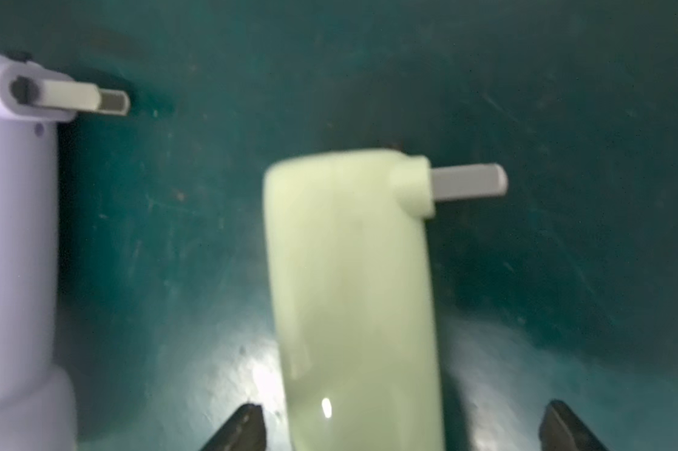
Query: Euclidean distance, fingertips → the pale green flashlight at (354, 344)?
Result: About 1.2 in
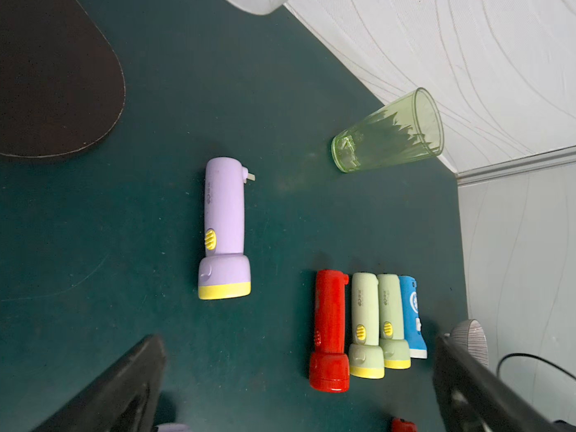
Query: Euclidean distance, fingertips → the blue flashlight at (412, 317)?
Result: About 16.0 in
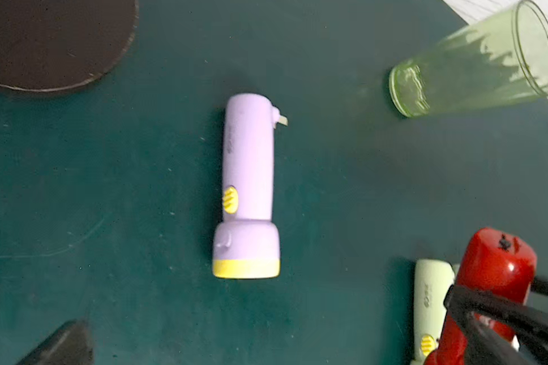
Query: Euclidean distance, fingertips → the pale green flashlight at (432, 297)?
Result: About 12.6 in
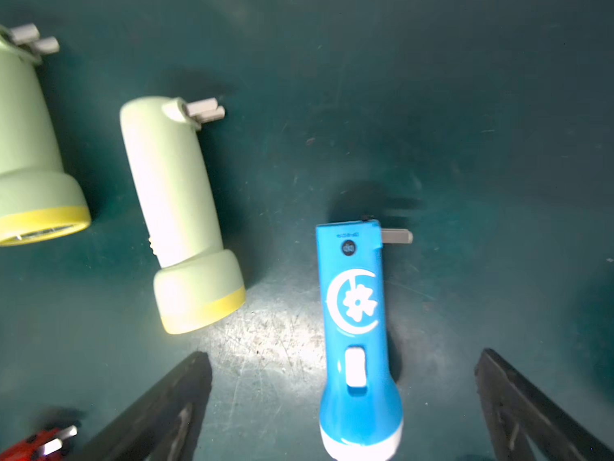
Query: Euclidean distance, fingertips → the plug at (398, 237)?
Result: About 3.5 in
